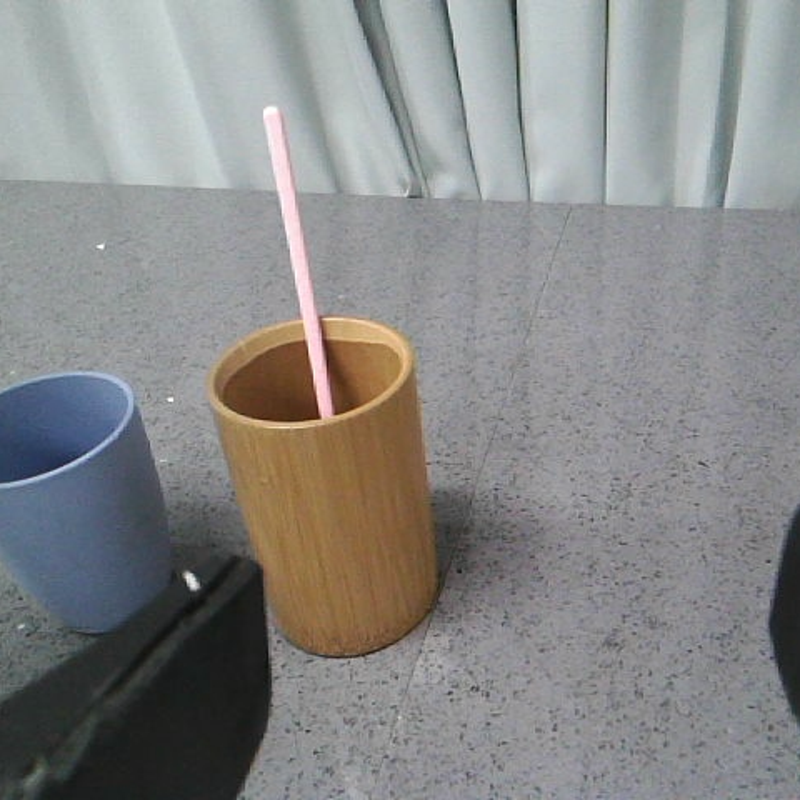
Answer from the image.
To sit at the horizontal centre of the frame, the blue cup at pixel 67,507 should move right.
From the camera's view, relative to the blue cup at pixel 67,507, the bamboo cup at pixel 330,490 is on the right.
